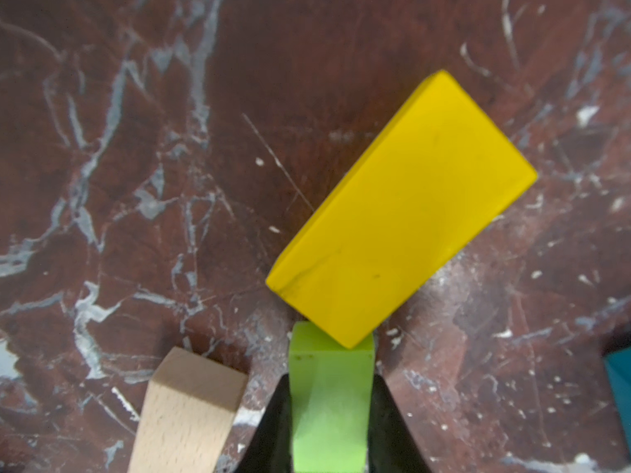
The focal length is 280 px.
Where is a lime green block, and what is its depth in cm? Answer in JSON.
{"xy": [331, 372], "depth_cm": 7.9}
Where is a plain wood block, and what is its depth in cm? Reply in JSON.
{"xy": [194, 394], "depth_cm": 8.8}
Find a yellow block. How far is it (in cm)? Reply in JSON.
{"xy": [441, 172], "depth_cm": 5.9}
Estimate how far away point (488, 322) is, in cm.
8.8
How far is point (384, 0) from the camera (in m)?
0.063
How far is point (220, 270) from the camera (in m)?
0.089
